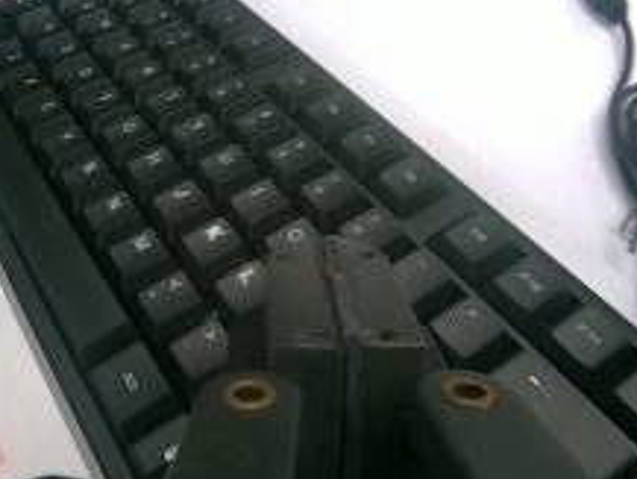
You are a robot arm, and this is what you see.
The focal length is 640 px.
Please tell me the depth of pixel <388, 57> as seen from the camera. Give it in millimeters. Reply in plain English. The z-distance from the camera to pixel <388, 57> is 269 mm.
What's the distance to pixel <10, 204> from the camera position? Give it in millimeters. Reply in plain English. In camera coordinates, pixel <10, 204> has a depth of 193 mm.
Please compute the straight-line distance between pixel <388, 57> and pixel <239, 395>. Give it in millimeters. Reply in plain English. From pixel <388, 57> to pixel <239, 395> it is 221 mm.
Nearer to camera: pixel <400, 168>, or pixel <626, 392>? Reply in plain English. The nearer to the camera, of pixel <400, 168> and pixel <626, 392>, is pixel <626, 392>.
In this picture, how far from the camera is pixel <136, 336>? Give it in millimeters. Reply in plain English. From where the picture was taken, pixel <136, 336> is about 165 mm away.
